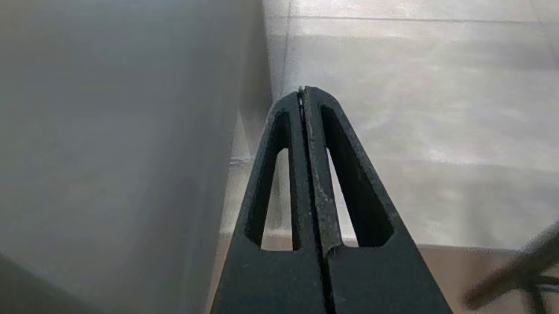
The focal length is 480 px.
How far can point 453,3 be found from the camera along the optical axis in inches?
48.77

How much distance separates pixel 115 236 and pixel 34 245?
3.1 centimetres

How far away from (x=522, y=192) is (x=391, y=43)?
0.46 metres

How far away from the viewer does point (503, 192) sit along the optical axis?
90.4cm

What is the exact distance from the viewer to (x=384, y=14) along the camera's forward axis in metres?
1.22

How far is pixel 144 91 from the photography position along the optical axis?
0.21 metres

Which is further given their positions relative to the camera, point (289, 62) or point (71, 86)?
point (289, 62)

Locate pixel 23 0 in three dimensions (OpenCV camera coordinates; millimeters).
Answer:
(-151, -93, 271)

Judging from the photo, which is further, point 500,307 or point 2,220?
point 500,307

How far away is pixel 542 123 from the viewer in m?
1.00

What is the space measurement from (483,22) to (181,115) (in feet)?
3.87

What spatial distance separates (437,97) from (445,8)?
12.60 inches

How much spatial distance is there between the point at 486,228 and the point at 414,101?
0.31 meters

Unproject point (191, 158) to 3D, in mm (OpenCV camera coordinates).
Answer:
(-34, 0, 187)

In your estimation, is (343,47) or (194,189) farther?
(343,47)

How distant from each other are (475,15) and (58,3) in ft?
3.82

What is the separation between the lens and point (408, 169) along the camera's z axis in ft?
3.09

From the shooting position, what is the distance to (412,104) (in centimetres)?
103.8

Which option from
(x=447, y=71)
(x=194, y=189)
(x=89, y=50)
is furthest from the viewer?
(x=447, y=71)

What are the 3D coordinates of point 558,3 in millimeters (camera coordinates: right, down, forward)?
(724, -400, 1225)

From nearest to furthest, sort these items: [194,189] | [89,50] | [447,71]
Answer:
[194,189] < [89,50] < [447,71]

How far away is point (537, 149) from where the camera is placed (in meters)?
0.96

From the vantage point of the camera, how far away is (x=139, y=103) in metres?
0.21
